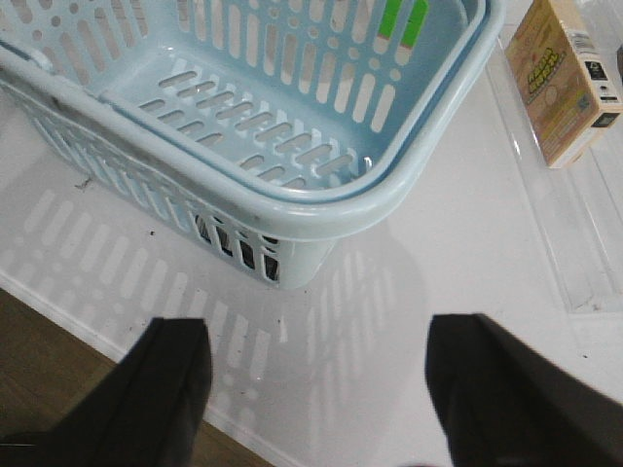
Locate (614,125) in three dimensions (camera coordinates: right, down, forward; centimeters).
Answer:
(31.6, -9.9, 49.9)

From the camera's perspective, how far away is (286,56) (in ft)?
1.425

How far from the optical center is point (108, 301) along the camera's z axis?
36.1 centimetres

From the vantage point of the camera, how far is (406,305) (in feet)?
1.258

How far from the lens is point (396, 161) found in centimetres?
21.9

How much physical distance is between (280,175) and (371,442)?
0.222 meters

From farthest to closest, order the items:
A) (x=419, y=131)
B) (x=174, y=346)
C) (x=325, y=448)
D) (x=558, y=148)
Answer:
(x=558, y=148) → (x=325, y=448) → (x=419, y=131) → (x=174, y=346)

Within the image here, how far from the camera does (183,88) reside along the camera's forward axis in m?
0.458

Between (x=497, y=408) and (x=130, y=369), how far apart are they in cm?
6.7

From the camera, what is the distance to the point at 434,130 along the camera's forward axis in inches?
9.04

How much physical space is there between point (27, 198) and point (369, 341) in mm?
298

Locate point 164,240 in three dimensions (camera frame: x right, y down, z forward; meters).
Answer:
(-0.116, 0.015, 0.388)

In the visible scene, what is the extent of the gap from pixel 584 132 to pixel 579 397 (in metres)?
0.396

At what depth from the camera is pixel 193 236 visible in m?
0.375

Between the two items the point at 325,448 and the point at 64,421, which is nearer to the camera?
the point at 64,421

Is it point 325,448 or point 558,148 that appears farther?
point 558,148

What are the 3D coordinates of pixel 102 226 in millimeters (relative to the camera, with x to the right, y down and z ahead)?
(-166, 3, 389)

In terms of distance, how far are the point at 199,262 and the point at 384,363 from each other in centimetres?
16.3

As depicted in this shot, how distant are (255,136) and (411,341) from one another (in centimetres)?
22.3

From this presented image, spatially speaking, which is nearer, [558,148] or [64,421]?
[64,421]

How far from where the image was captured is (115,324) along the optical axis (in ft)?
1.160

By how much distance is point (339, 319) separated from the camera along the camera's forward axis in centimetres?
37.2

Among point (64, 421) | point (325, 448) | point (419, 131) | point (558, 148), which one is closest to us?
point (64, 421)
